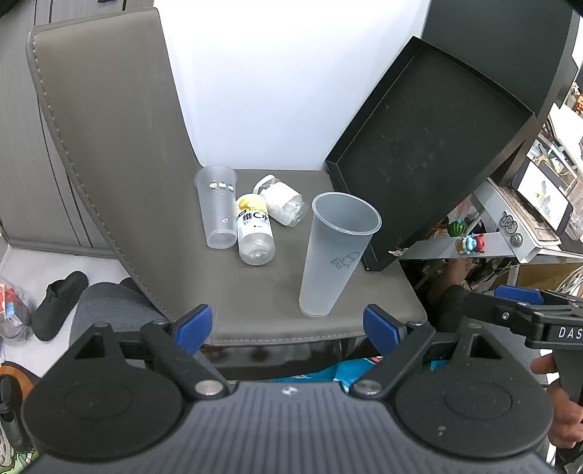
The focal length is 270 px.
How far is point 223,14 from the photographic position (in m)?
0.363

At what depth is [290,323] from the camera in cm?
41.1

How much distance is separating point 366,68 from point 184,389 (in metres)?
0.633

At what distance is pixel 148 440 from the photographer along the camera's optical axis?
1.62 inches

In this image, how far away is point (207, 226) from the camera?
448 mm

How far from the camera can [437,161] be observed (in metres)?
0.416

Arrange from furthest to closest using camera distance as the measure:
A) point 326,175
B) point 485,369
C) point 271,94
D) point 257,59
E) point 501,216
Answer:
point 326,175 > point 271,94 > point 257,59 > point 501,216 > point 485,369

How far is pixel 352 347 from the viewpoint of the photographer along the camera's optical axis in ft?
1.390

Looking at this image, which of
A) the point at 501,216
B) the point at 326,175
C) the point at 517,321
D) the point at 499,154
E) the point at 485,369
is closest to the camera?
the point at 485,369

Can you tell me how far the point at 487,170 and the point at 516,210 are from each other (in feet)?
0.285

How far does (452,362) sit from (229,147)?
0.643 m

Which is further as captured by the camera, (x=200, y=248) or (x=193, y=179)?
(x=193, y=179)

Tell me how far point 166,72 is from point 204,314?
43.8cm

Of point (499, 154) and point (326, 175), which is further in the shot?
point (326, 175)

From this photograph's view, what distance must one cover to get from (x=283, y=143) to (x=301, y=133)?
51 millimetres

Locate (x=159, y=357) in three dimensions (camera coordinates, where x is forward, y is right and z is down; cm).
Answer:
(7.6, -4.0, 3.3)

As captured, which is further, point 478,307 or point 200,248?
point 200,248

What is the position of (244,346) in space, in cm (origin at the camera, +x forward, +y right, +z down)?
(37.5, -6.1, 13.7)

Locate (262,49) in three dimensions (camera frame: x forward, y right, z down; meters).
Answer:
(0.438, -0.047, -0.384)

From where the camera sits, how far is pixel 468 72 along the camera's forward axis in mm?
341

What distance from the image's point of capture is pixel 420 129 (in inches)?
17.72

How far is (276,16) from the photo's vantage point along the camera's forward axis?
382 mm

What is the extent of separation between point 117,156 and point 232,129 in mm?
405
